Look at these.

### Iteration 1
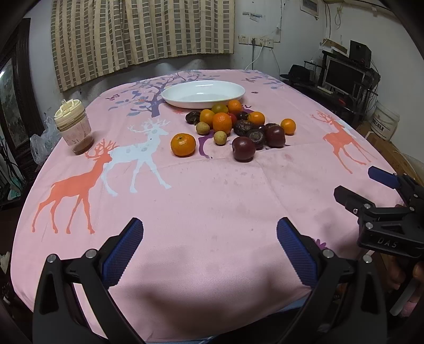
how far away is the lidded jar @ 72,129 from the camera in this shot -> Roughly 0.254 metres
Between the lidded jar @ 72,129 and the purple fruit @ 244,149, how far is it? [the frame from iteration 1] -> Roughly 0.358 metres
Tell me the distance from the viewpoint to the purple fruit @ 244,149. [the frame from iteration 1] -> Roughly 0.248 metres

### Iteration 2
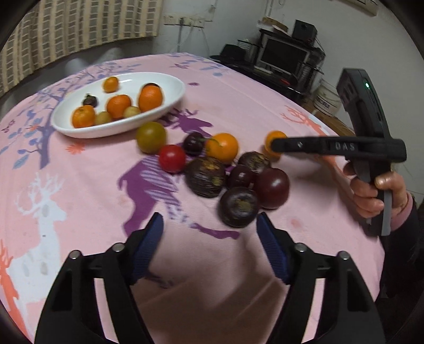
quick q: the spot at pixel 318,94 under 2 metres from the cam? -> Yes
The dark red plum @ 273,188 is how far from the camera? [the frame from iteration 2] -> Roughly 0.145 metres
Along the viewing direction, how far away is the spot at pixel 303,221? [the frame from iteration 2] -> Roughly 0.156 metres
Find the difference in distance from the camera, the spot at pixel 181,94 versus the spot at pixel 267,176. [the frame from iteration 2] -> Roughly 0.083 metres
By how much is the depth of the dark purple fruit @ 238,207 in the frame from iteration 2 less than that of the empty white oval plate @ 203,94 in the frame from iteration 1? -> 0.366 metres
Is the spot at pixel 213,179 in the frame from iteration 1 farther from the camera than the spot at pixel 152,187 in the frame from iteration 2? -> Yes
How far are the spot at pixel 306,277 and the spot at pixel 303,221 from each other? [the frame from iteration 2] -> Roughly 0.126 metres
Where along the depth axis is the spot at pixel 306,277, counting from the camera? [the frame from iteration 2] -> Roughly 0.049 metres
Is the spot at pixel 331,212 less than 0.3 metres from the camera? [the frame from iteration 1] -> Yes
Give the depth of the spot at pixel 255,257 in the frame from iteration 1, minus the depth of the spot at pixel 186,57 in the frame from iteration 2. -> -0.401 metres
